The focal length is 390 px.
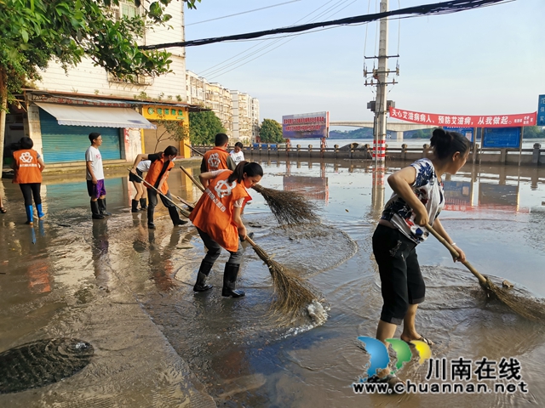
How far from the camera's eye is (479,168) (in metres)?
17.8

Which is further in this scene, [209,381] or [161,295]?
[161,295]

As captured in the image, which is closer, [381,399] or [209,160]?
[381,399]

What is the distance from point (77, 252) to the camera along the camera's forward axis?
5109mm

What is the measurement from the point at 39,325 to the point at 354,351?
2.41 meters

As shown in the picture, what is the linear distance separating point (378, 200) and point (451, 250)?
695 cm

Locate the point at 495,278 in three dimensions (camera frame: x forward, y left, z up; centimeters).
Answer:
(413, -237, -79)

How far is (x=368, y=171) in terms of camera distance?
17.4 m

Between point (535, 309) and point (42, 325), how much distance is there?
393 centimetres

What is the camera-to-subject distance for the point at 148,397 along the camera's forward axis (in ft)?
7.16

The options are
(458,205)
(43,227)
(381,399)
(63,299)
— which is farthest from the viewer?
(458,205)

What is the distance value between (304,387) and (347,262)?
8.42ft

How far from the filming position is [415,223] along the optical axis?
230cm

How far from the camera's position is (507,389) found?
2346mm

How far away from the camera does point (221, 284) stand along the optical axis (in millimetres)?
4051

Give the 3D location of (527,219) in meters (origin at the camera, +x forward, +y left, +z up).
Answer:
(7.02, -4.60, -0.28)

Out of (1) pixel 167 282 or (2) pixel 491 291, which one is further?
(1) pixel 167 282

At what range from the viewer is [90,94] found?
17.6m

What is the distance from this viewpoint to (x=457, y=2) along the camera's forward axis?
4.86 m

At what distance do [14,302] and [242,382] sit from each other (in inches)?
93.5

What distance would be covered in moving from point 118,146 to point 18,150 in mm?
13853

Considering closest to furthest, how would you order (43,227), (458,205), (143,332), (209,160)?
(143,332) < (209,160) < (43,227) < (458,205)

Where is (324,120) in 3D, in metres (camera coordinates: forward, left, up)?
(32.97, -4.44, 7.11)
